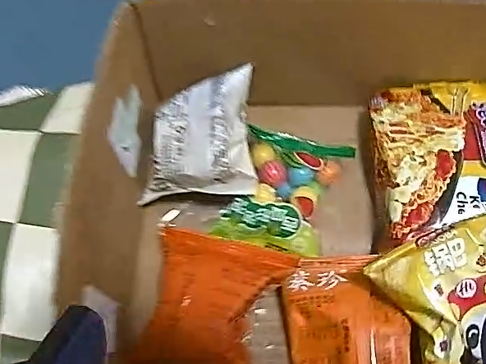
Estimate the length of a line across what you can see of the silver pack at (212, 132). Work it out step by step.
Real size ≈ 6.0 cm
Edges: (153, 135), (246, 131)
Size in pixels = √((246 - 153)² + (135 - 131)²) = 93 px
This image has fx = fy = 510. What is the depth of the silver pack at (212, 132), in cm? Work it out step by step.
Depth = focal length · real size / size in pixels = 510 · 6.0 / 93 = 32.9 cm
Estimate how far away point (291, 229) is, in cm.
29.3
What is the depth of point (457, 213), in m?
0.291
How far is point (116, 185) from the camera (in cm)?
27.6
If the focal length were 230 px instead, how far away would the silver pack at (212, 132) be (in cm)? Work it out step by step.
Depth = focal length · real size / size in pixels = 230 · 6.0 / 93 = 14.8 cm
